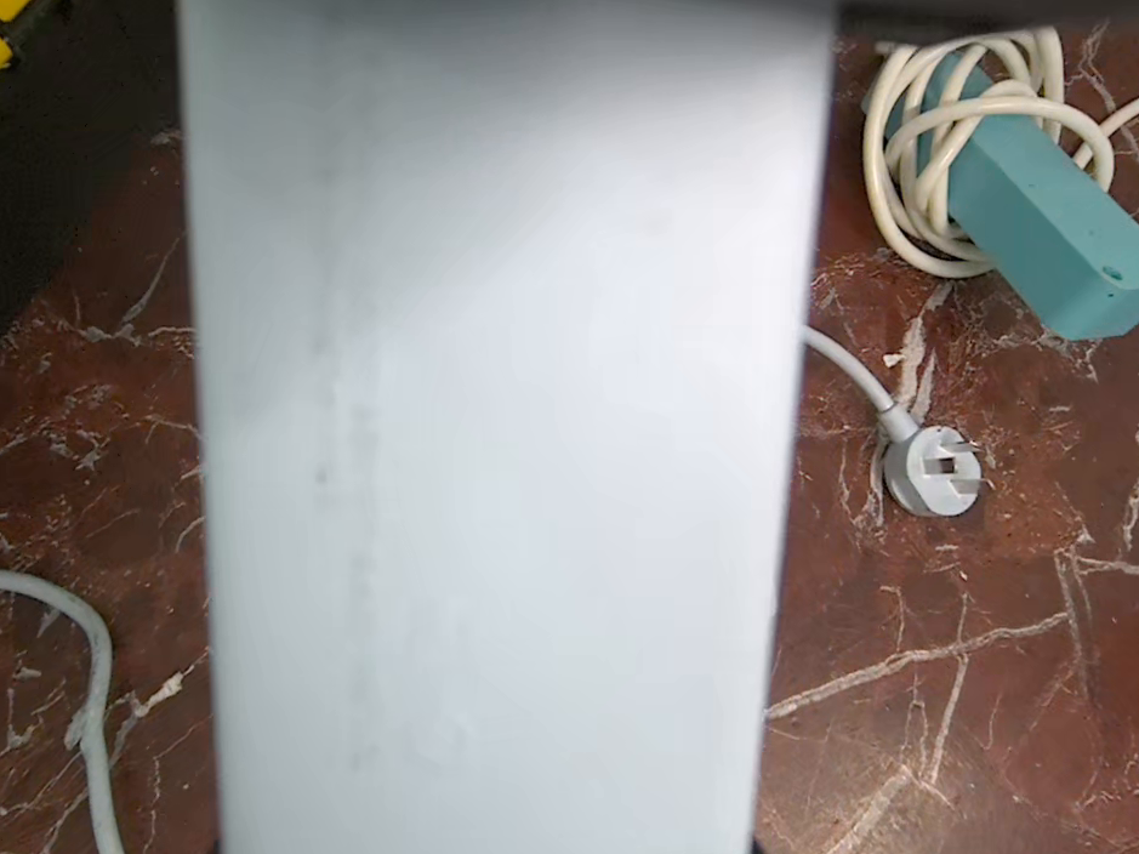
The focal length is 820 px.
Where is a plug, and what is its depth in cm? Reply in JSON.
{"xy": [929, 462], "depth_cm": 35.7}
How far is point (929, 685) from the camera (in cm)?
34.1
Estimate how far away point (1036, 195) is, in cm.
34.9
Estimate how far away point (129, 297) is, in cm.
38.4
